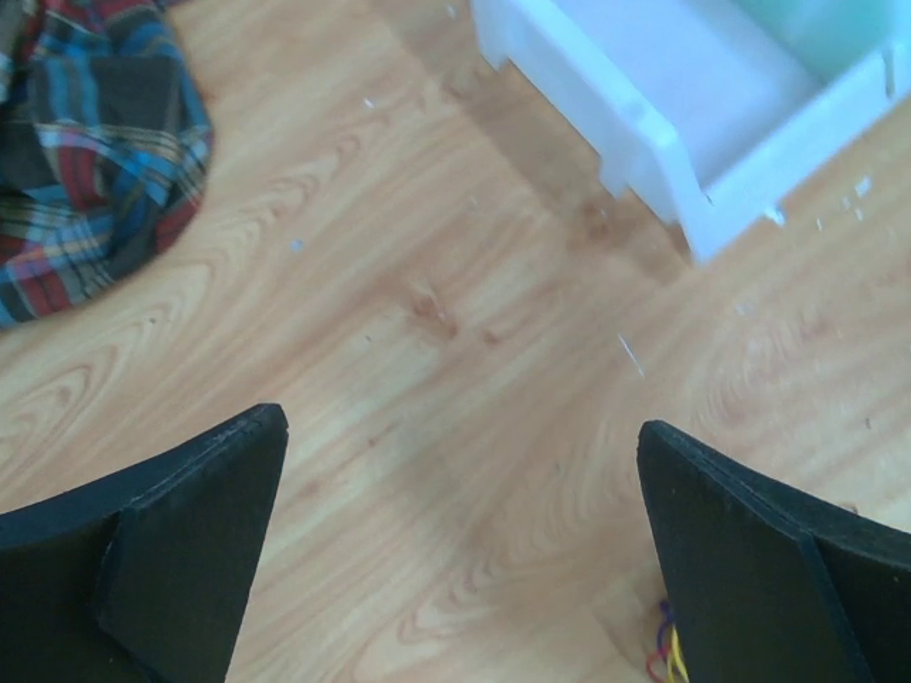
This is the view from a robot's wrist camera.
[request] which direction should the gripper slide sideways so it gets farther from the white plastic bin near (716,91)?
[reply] left
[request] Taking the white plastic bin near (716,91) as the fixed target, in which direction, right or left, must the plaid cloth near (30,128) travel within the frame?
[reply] right
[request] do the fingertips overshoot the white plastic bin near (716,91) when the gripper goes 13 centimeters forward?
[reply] no
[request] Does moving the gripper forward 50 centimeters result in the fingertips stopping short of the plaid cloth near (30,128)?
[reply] no
